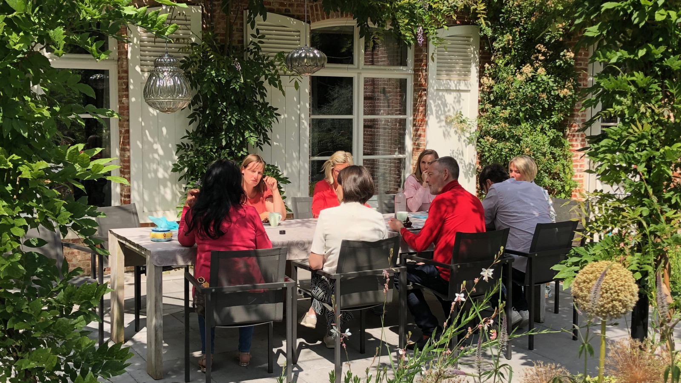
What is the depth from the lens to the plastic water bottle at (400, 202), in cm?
584.4
